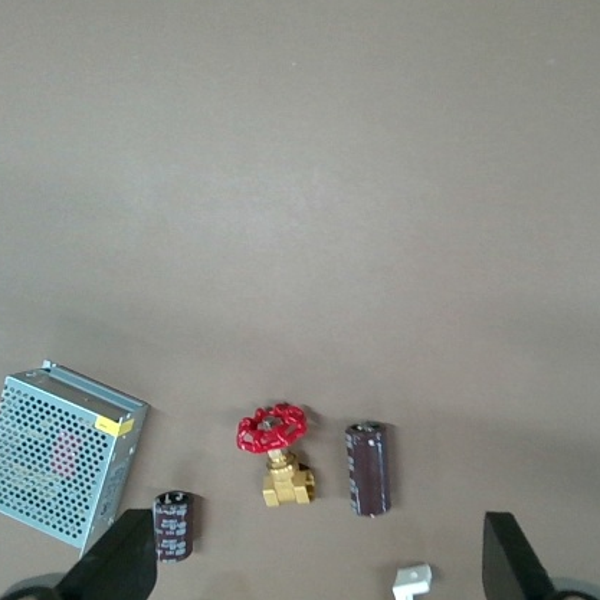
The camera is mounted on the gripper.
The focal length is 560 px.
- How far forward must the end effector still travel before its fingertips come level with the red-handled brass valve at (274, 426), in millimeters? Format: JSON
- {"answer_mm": 224}
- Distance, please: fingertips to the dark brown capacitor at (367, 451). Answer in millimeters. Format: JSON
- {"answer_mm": 229}
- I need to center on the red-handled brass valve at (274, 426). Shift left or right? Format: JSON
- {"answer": "left"}
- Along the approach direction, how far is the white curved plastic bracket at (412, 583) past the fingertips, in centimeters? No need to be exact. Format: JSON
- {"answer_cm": 22}
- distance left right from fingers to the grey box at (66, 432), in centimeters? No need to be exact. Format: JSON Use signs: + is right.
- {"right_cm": -21}
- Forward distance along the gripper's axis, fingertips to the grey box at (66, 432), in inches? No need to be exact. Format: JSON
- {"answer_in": 10}
